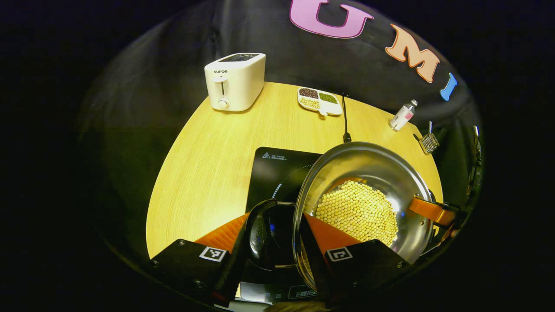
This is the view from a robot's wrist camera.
closest to lens, pixel (x=227, y=151) or the pot at (x=368, y=173)	the pot at (x=368, y=173)
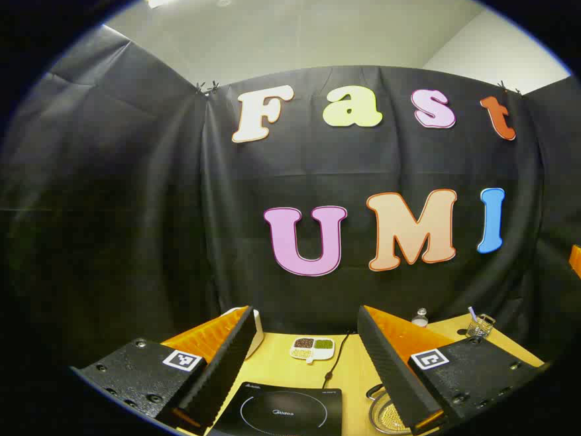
closest to lens, pixel (x=265, y=73) or pixel (x=419, y=216)	pixel (x=419, y=216)
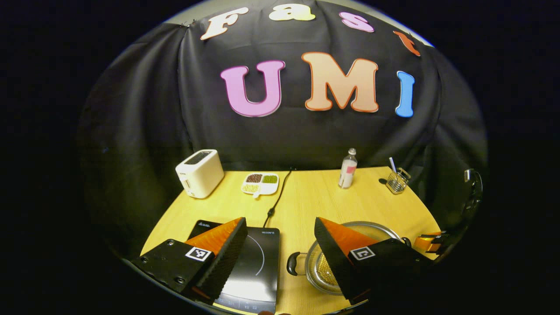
closest to lens, the white toaster at (x=199, y=173) or pixel (x=385, y=157)	the white toaster at (x=199, y=173)
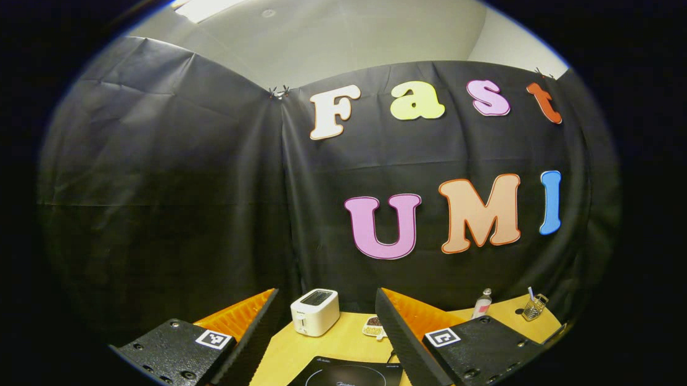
closest to lens, pixel (x=249, y=68) or pixel (x=324, y=295)	pixel (x=324, y=295)
